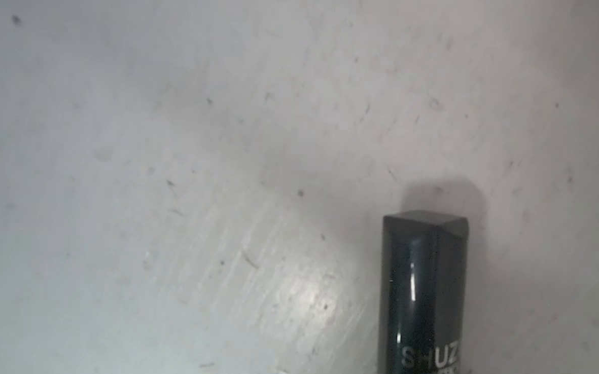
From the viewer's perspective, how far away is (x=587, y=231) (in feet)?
0.23

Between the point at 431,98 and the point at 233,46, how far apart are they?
2.01 inches

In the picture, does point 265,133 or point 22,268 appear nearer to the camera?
point 265,133

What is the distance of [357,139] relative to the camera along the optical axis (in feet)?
0.29

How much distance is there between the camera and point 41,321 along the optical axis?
0.387ft

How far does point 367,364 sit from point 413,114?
0.07 meters

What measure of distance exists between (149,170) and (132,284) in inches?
1.19

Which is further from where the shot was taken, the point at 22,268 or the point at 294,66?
the point at 22,268

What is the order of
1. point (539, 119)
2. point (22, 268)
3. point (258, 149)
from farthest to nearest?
point (22, 268) > point (258, 149) > point (539, 119)

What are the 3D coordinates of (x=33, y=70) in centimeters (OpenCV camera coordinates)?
(-6.4, -2.7, 11.1)

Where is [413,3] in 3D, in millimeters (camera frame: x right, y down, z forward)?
(28, -42, 81)

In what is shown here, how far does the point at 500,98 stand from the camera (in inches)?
3.00

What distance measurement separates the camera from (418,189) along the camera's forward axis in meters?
0.08

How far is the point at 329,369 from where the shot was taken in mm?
95

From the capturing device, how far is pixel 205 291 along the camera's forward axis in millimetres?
103

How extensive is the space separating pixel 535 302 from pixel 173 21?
0.378ft

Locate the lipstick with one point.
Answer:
[423,305]

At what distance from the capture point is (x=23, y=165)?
0.11m
